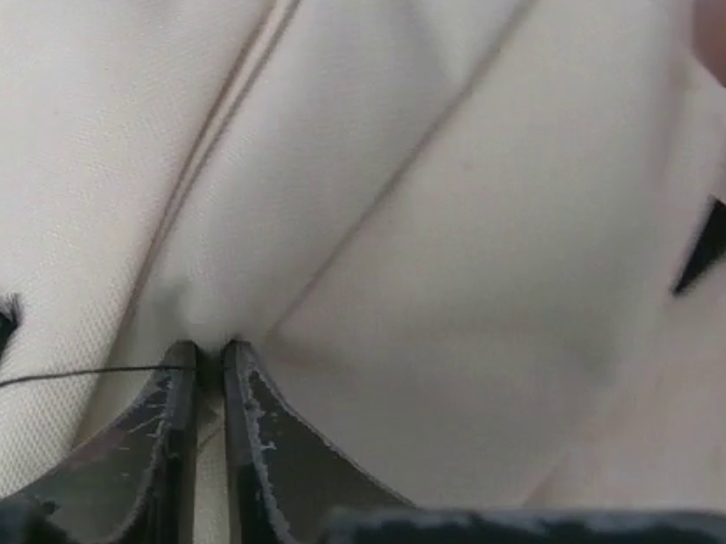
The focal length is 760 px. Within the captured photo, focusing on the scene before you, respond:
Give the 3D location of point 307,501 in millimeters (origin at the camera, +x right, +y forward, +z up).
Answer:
(-6, 77, -23)

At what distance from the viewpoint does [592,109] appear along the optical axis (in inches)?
7.19

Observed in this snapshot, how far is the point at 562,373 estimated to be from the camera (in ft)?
0.605

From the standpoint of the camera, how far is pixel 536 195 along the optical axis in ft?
0.590

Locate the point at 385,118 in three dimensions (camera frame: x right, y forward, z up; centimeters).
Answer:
(0.4, 16.9, 3.4)

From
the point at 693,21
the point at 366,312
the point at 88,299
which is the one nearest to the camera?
the point at 88,299

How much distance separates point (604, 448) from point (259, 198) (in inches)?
4.18

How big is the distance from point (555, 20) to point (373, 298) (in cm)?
7.7

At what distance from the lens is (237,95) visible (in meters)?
0.156

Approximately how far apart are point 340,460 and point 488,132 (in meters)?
0.109

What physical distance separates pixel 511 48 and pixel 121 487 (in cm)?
14.0

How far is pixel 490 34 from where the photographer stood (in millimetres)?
176

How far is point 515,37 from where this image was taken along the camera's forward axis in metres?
0.180

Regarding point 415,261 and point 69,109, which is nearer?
point 69,109

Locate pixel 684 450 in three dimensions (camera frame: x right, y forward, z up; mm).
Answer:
(73, 190, -41)

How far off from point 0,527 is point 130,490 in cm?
4.7

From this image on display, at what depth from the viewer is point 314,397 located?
0.168 meters

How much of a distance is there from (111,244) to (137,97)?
0.032 meters

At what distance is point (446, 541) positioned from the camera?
0.114ft

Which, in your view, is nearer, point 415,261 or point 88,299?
point 88,299

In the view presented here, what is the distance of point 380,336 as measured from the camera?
0.172 m

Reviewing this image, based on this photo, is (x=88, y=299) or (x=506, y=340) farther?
(x=506, y=340)

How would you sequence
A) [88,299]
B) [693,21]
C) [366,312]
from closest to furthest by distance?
[88,299]
[366,312]
[693,21]
